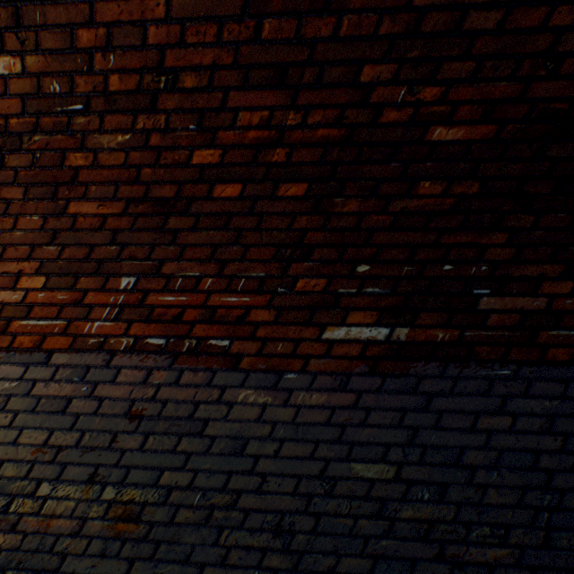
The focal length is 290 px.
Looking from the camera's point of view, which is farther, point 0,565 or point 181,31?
point 0,565

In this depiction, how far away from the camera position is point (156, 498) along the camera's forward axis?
1.45 m

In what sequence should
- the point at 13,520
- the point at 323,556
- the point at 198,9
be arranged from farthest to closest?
the point at 13,520
the point at 323,556
the point at 198,9

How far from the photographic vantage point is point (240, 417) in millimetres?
1476

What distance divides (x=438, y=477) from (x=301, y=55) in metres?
2.09

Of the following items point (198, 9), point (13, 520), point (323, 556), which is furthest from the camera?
point (13, 520)

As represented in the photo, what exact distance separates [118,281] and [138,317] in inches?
9.3

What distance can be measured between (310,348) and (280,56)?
1404 mm

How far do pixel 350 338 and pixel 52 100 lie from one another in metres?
1.95

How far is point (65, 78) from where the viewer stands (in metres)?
1.42

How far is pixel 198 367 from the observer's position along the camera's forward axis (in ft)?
4.99

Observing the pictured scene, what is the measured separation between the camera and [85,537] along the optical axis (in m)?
1.44

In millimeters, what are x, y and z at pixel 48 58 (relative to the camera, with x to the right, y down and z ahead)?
(-1149, -1101, 1385)

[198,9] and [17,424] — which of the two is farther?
[17,424]

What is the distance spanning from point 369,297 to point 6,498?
215cm

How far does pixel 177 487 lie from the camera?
1.45 m

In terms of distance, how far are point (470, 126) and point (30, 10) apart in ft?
6.89

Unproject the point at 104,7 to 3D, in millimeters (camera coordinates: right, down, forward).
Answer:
(-812, -1243, 1277)

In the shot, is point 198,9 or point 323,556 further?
point 323,556

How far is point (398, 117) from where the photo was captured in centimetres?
139

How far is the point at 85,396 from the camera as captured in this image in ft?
5.05

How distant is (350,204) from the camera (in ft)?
4.93

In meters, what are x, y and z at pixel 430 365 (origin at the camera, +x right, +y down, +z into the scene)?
(0.73, 0.40, 1.45)
